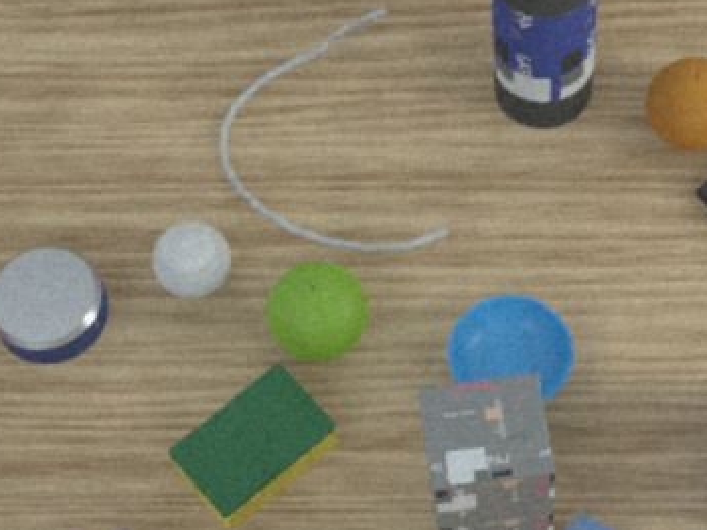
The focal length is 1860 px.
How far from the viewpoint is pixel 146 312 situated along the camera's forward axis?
1.393 metres

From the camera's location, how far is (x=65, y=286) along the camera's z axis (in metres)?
1.369

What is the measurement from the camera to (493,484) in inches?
42.62

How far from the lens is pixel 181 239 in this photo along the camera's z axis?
4.440 ft
